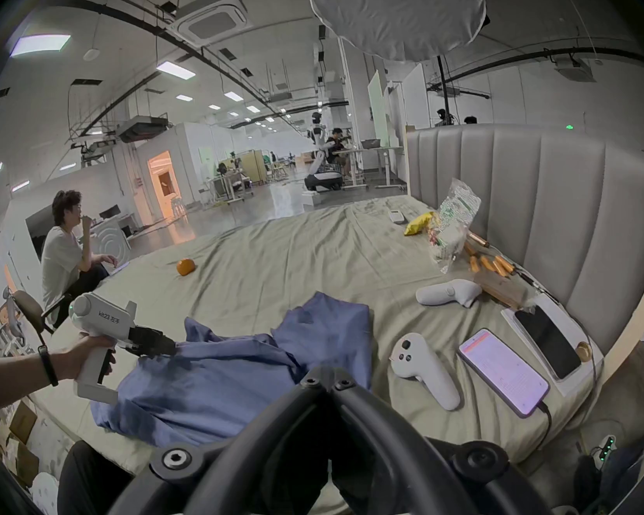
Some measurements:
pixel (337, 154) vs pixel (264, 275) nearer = pixel (264, 275)
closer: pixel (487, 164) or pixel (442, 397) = pixel (442, 397)
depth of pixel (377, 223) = 813 mm
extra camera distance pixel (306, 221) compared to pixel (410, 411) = 759 mm
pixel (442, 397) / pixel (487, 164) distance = 586 mm
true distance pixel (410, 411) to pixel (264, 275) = 500 mm
